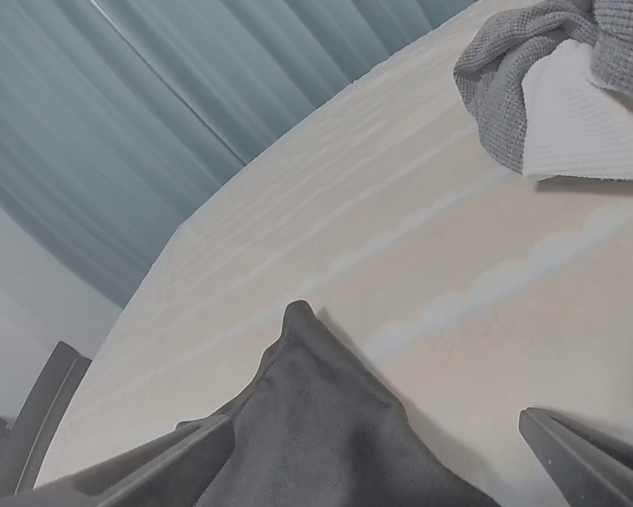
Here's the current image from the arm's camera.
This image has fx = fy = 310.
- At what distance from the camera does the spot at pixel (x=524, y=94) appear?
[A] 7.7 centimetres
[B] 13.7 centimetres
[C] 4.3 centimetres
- [B]
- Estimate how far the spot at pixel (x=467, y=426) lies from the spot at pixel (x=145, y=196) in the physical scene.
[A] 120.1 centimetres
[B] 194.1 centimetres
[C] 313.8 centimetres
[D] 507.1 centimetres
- [B]
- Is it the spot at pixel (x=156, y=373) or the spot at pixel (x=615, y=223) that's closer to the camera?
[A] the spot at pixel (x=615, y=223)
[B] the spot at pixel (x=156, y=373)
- [A]
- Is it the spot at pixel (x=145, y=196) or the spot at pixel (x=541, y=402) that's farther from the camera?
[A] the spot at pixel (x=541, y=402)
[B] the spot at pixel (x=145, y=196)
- [B]
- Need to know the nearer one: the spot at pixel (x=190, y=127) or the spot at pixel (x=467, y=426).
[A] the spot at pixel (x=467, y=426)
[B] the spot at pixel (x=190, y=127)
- [A]
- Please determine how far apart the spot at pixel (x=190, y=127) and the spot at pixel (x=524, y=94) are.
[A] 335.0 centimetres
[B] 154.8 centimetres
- [B]
